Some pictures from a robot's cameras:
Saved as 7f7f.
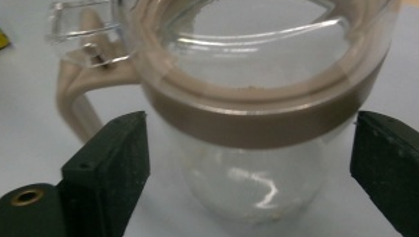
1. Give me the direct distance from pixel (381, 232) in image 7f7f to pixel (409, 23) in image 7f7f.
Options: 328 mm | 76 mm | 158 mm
158 mm
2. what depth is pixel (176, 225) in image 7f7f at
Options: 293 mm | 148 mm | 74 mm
148 mm
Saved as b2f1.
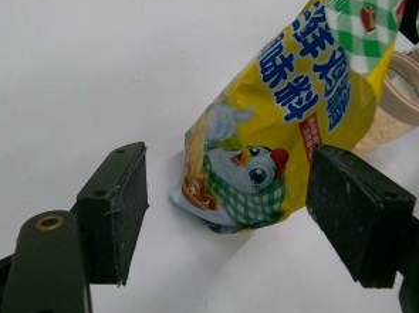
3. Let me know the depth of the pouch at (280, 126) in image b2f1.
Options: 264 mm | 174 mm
174 mm
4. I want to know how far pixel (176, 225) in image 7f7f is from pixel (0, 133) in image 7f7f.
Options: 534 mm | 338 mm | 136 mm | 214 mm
136 mm
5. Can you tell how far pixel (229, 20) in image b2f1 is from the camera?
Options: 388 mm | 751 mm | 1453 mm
388 mm
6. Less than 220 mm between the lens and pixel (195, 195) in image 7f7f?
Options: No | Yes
Yes
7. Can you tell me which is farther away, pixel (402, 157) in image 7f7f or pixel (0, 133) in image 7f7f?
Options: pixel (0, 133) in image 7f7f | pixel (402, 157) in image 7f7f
pixel (0, 133) in image 7f7f
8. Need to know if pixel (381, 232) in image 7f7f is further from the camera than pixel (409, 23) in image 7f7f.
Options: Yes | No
No
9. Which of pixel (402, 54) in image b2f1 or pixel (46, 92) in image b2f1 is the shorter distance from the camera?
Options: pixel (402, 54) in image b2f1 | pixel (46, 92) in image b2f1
pixel (46, 92) in image b2f1
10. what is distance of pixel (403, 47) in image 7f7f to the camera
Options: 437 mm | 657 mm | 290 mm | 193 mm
193 mm
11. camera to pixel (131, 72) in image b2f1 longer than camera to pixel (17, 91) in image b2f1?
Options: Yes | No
Yes
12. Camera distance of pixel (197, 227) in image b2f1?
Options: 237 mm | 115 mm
237 mm
